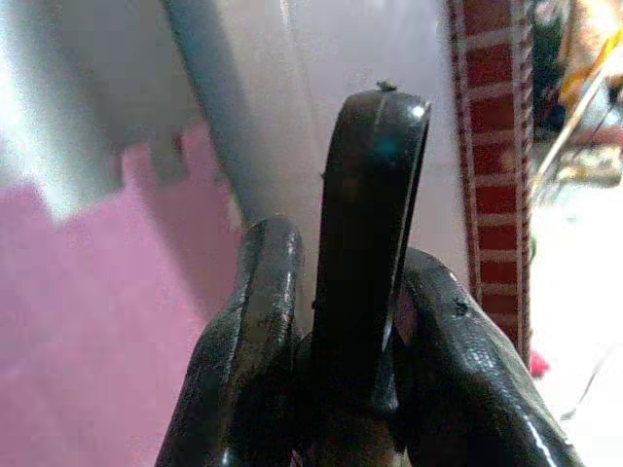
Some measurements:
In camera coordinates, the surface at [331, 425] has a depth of 68 millimetres.
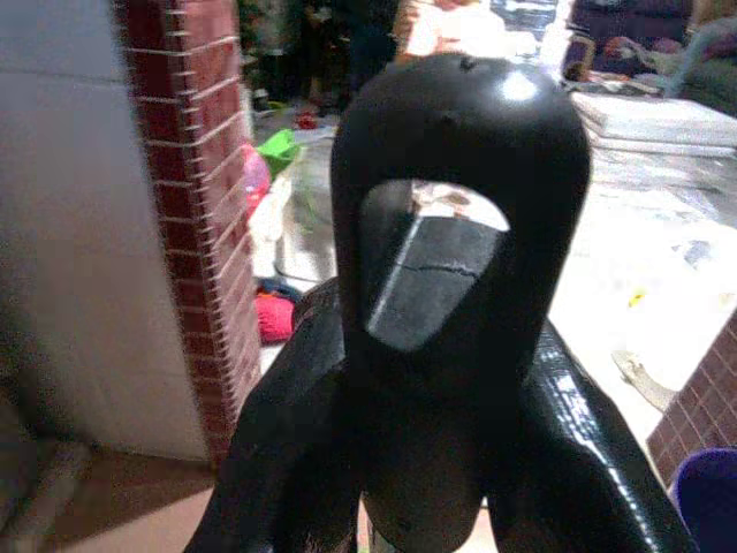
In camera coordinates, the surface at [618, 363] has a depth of 1212 millimetres.
